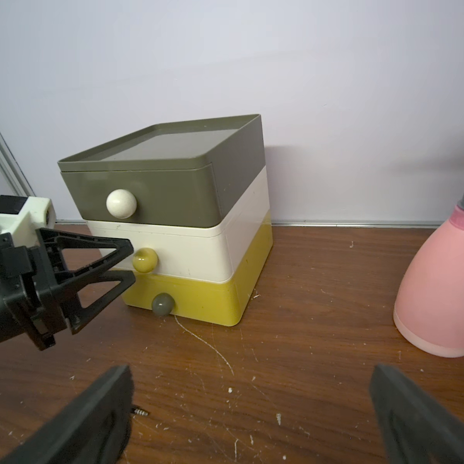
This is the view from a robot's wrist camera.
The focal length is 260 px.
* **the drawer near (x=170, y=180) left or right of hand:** Left
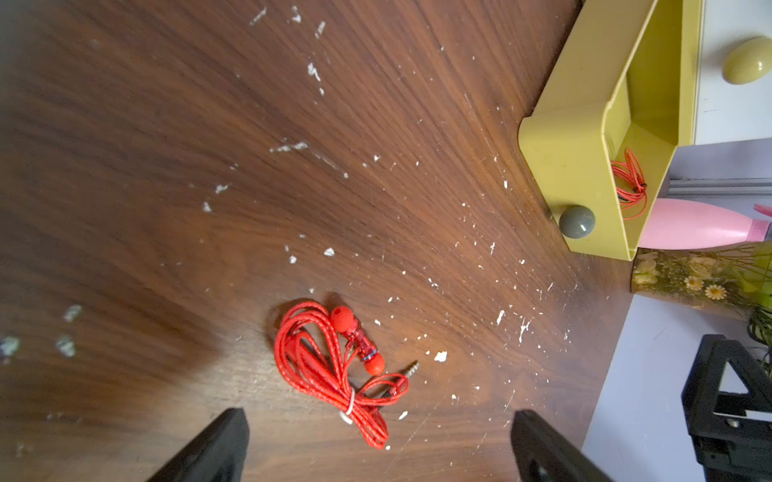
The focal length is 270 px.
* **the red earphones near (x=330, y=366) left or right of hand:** Left
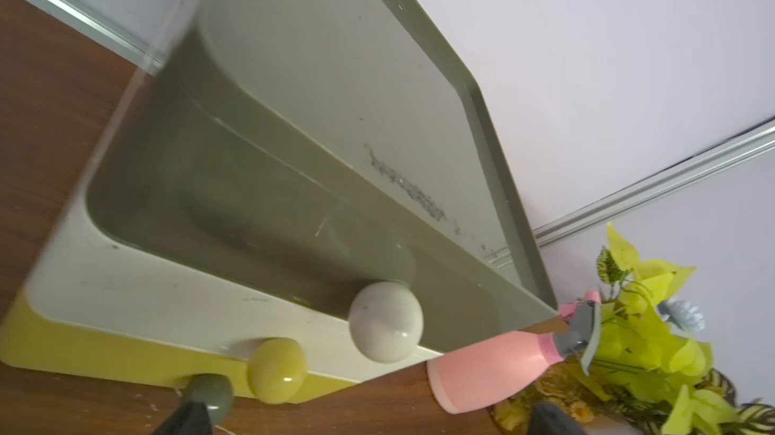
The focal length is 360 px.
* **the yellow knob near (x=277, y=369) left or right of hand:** Left
